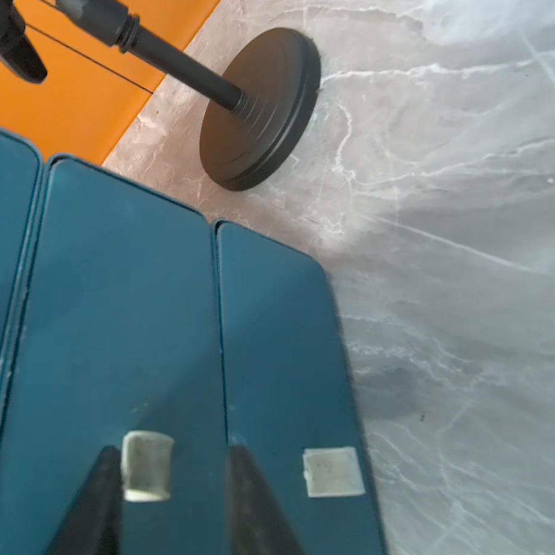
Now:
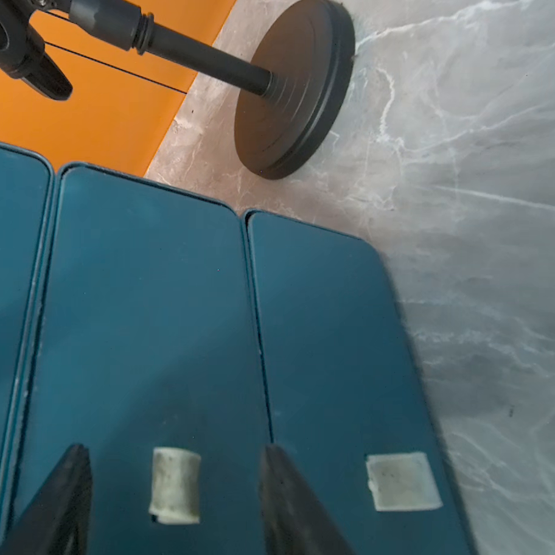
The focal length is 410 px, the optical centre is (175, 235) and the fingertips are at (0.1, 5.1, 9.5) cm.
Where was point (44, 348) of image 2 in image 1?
[27, 332]
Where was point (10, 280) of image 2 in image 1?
out of view
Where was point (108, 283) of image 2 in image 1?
[93, 276]
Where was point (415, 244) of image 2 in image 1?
[357, 267]
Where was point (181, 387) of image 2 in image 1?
[153, 378]
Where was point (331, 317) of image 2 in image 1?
[284, 325]
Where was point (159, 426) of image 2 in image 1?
[131, 412]
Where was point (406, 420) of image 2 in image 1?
[338, 420]
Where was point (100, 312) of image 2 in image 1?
[84, 302]
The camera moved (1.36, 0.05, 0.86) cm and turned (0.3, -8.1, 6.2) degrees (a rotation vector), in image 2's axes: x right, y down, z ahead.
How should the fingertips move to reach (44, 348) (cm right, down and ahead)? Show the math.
In image 1: (27, 332)
Lens distortion: small
Without the rotation = (27, 332) rotated by (-0.3, 8.1, -6.2) degrees = (100, 342)
Disparity in x = 100 - 44 = 56 px
Pixels from centre = 100 - 175 = -75 px
Depth = (focal length · move right - pixels from centre · move ahead) / disparity = (410 · 1.36 - (-75) · 0.86) / 56 = (557.6 - (-64.5)) / 56 = 622.1 / 56 = 11.1 cm
Right of the camera ≈ -3.6 cm
Down from the camera ≈ 2.9 cm
Offset = (right, down, depth) - fingertips = (-3.6, 2.9, 11.1) - (0.1, 5.1, 9.5) = (-3.7, -2.2, 1.6) cm
Would the fingertips close on that exact spot? no
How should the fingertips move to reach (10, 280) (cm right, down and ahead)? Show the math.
In image 1: out of view, so can't triangulate
Depth by eye ≈ 11.5 cm
Right of the camera = (x - centre x) · depth / focal length = (10 - 175) · 11.5 / 410 = -4.6 cm
Down from the camera = (y - centre y) · depth / focal length = (280 - 235) · 11.5 / 410 = 1.3 cm
Offset = (right, down, depth) - fingertips = (-4.6, 1.3, 11.5) - (0.1, 5.1, 9.5) = (-4.7, -3.8, 2.0) cm
Would the fingertips close on that exact spot? no
